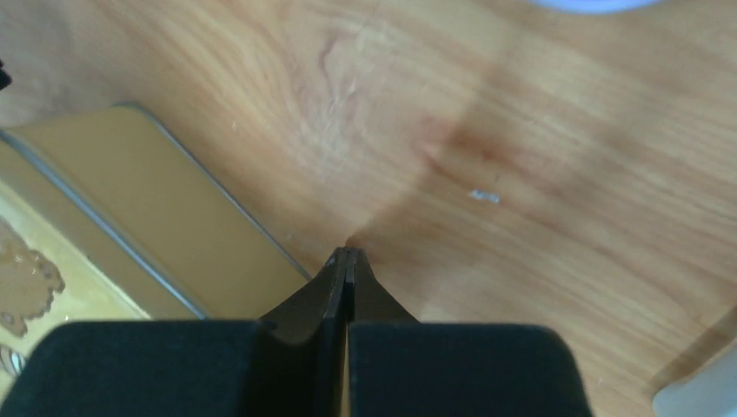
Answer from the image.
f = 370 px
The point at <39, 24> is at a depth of 0.150 m.
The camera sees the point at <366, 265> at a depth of 0.122 m.
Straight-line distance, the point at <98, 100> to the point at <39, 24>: 0.035 m.
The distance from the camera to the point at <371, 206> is 0.141 m.
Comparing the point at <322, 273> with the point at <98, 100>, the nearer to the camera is the point at <322, 273>.
